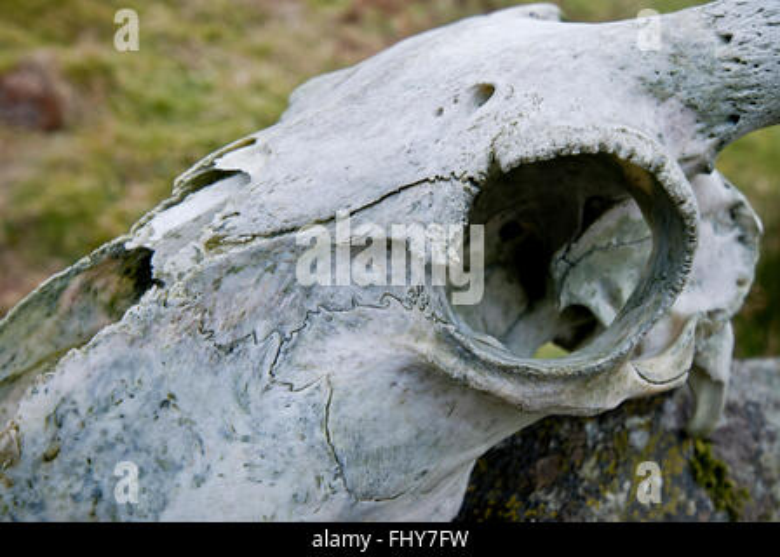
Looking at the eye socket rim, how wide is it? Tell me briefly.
About 1.8 inches, judging by the image.
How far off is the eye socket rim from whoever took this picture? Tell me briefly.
It's about 8.4 inches away.
